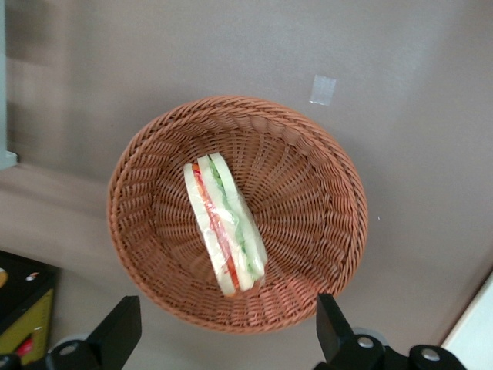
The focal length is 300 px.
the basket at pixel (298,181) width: 28.9 centimeters
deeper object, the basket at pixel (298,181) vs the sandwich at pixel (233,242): The basket
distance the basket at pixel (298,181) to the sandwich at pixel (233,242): 12.0 centimeters
